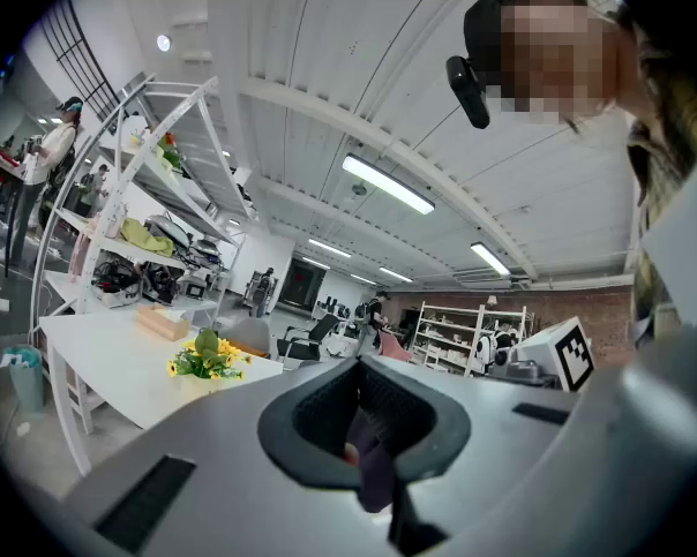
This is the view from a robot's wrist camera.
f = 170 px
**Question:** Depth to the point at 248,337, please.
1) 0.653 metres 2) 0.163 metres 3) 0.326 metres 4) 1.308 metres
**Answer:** 4) 1.308 metres

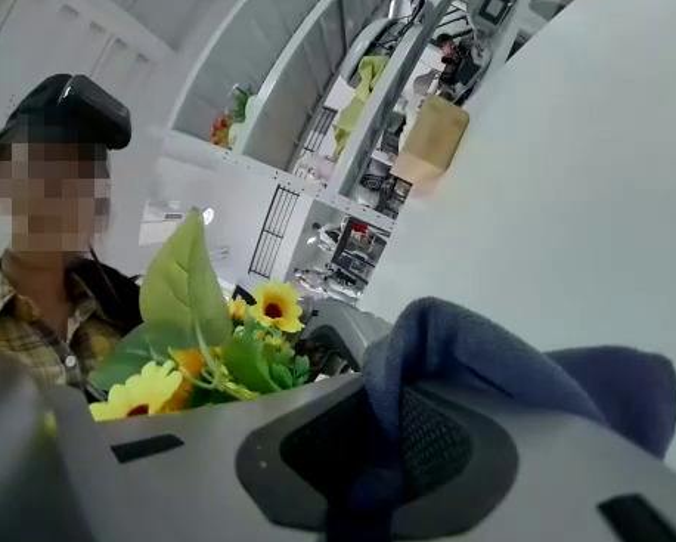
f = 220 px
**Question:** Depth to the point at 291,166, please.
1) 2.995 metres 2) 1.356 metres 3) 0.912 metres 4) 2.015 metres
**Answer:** 2) 1.356 metres

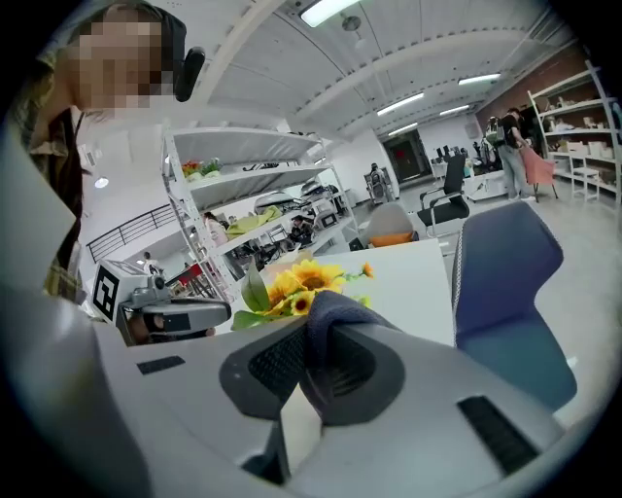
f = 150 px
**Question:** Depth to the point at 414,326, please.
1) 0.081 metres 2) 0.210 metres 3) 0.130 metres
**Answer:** 2) 0.210 metres

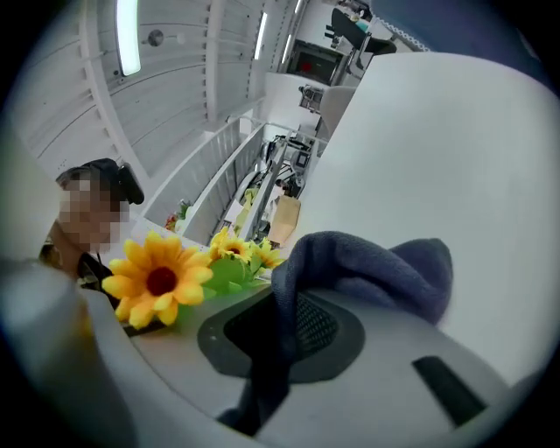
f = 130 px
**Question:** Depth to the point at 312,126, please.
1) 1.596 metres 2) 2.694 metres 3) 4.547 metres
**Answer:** 3) 4.547 metres

